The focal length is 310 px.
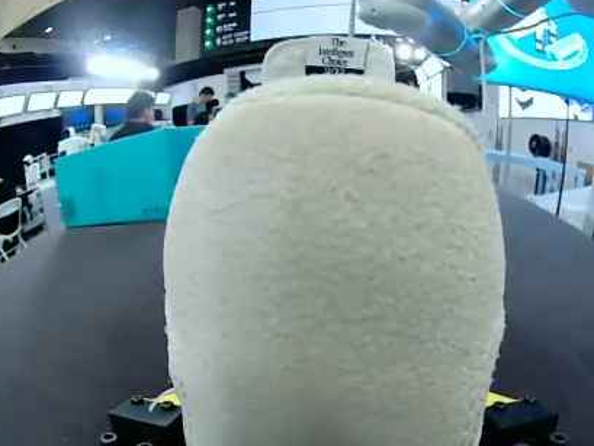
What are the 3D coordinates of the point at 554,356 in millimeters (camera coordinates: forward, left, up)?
(123, -154, -76)

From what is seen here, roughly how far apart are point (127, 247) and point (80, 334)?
18.4 centimetres

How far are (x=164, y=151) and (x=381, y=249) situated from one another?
0.439 m

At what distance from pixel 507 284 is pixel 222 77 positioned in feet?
20.994

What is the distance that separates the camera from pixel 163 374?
0.477 ft

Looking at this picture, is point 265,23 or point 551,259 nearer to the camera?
point 551,259

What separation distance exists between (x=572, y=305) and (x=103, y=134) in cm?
634.5

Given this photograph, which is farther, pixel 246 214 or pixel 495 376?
pixel 495 376

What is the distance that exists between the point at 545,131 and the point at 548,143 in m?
0.249

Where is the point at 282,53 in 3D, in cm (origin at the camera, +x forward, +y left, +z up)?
(15.9, 1.1, 9.9)

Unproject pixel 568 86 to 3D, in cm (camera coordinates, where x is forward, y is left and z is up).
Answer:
(95.0, -126.8, 75.1)

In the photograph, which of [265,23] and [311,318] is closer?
[311,318]

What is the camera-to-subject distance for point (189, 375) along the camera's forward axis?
4.9 centimetres

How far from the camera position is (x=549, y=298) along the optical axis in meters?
0.182

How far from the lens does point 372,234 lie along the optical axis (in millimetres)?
43

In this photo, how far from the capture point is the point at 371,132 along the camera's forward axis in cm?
4.5

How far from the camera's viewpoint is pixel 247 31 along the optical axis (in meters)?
5.261

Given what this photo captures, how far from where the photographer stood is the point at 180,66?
5458 mm

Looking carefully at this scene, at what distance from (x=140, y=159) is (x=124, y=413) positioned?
1.433 ft

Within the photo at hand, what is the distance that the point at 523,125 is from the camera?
3.153 m

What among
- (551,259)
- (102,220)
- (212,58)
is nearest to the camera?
(551,259)

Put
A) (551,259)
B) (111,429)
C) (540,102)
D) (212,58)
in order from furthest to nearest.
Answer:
1. (212,58)
2. (540,102)
3. (551,259)
4. (111,429)

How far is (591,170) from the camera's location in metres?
1.800
